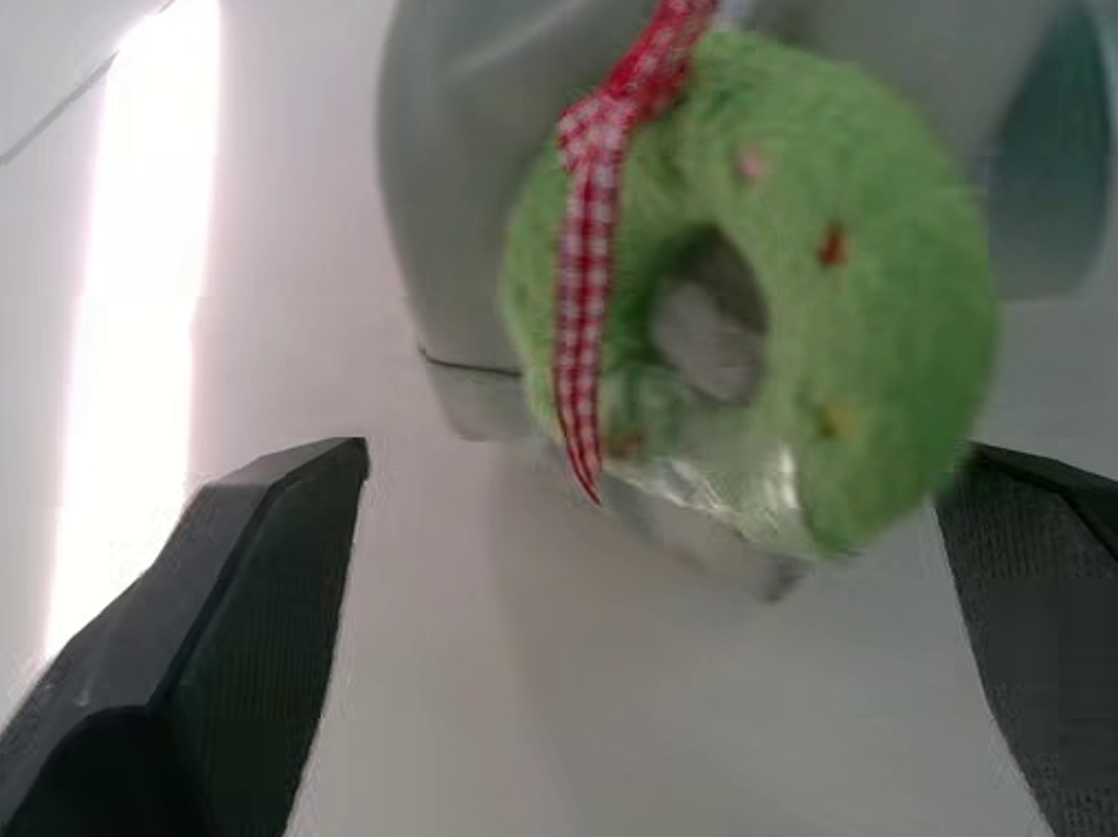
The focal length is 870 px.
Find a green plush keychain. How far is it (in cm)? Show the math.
Position in the image: (739, 143)
Edges: (588, 99), (917, 505)
Size in pixels = sqrt((917 - 588)^2 + (505 - 99)^2) = 523 px
Real size: about 5.2 cm
Distance = focal length * real size / size in pixels = 870 * 5.2 / 523 = 8.7 cm
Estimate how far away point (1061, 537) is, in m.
0.08
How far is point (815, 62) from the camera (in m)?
0.09
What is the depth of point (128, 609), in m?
0.07
